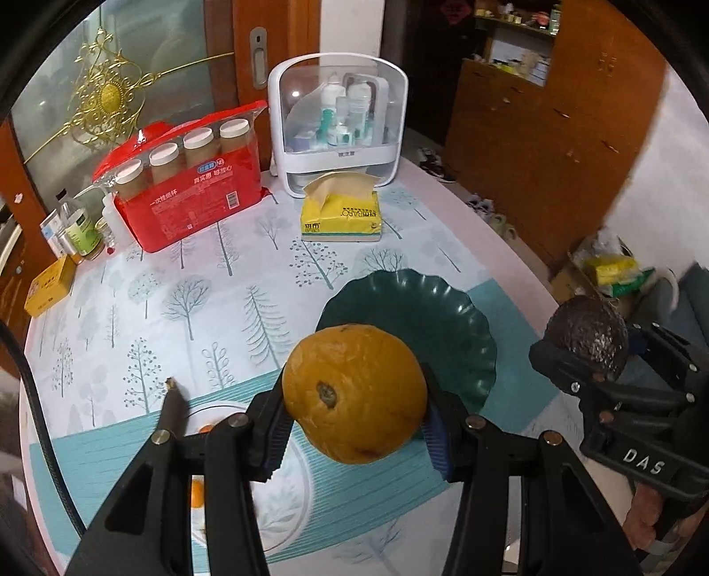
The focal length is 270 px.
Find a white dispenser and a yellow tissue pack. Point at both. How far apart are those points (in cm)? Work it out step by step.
White dispenser: at (313, 138), depth ≈ 43.6 cm
Yellow tissue pack: at (340, 204), depth ≈ 42.8 cm
Difference in the image plane ≈ 15.0 cm
Depth difference = 43.6 − 42.8 = 0.8 cm
Total distance = √(difference in the image plane² + depth difference²) = √(15.0² + 0.8²) = 15.0 cm
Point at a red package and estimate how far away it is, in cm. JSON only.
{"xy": [205, 192], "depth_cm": 41.5}
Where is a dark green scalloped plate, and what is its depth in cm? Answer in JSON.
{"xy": [437, 318], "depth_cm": 37.5}
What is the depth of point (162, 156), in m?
0.317
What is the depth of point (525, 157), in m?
1.325
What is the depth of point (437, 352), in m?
0.347
